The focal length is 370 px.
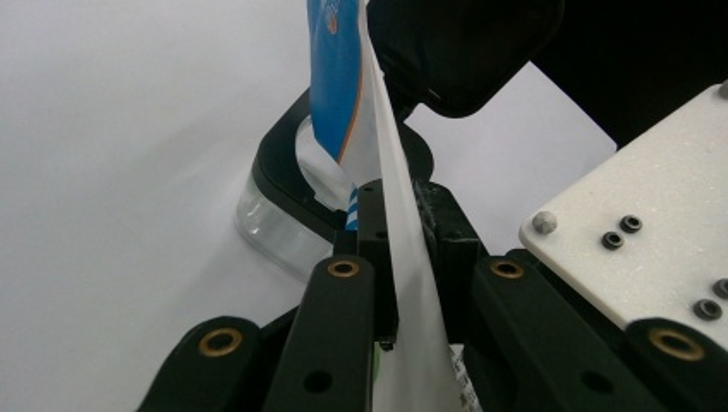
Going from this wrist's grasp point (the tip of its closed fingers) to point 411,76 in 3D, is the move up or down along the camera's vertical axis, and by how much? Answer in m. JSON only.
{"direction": "up", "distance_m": 0.067}

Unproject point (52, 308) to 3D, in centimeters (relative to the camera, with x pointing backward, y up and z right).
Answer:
(-16.9, -4.6, -14.2)

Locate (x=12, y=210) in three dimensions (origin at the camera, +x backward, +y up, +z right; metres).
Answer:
(-0.176, -0.002, -0.167)

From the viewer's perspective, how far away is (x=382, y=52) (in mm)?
185

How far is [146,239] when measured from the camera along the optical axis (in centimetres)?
19.5

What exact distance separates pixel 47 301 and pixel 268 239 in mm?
105

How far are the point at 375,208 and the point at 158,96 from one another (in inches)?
7.68

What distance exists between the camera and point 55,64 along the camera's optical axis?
210mm

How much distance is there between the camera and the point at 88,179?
0.20 meters

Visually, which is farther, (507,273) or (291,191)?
(291,191)

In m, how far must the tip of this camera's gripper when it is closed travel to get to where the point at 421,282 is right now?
0.04

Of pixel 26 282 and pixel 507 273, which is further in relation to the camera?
pixel 26 282

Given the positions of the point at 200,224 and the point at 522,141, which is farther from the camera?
the point at 522,141

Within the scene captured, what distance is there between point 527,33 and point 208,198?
0.606ft

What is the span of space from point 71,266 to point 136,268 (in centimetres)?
2.7

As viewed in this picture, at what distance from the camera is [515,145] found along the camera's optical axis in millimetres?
361

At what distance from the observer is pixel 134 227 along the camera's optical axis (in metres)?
0.20

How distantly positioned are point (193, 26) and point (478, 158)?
0.25 m

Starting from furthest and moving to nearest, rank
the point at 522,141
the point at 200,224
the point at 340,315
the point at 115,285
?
the point at 522,141 > the point at 200,224 > the point at 115,285 > the point at 340,315

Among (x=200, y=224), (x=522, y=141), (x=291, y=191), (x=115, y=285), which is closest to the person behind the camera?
(x=291, y=191)

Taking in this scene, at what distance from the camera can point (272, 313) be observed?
208 millimetres

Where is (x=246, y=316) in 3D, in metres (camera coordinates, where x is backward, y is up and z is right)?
(-0.201, -0.060, -0.064)

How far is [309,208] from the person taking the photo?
0.15m

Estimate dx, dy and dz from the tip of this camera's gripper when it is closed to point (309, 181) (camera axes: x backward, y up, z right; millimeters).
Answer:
(-45, 12, -33)

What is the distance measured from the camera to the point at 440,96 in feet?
0.62

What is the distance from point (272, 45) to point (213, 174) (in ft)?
0.39

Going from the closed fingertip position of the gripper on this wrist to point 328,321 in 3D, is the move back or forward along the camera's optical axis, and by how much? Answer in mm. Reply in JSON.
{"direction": "back", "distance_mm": 51}
